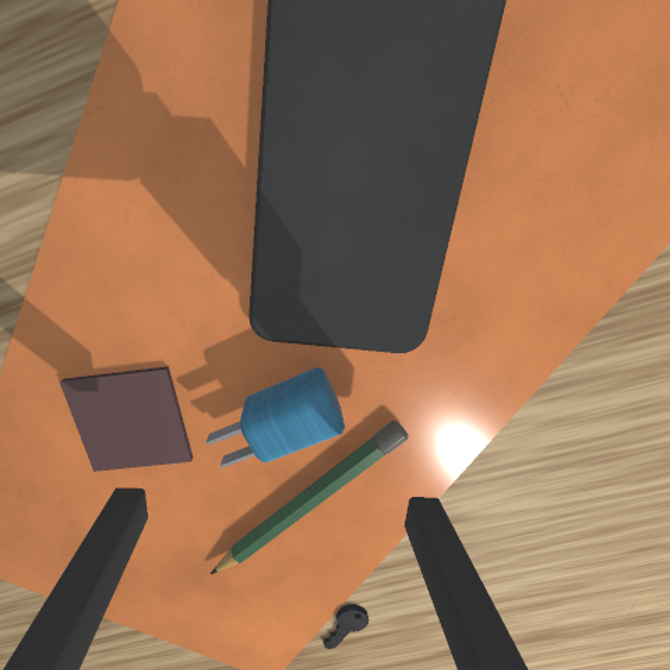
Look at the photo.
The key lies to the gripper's right.
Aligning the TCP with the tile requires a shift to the left.
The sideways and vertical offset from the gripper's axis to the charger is zero centimetres right and three centimetres up.
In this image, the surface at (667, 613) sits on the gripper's right.
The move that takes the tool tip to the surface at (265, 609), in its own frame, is one centimetre left, twelve centimetres down and four centimetres forward.
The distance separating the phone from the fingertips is thirteen centimetres.
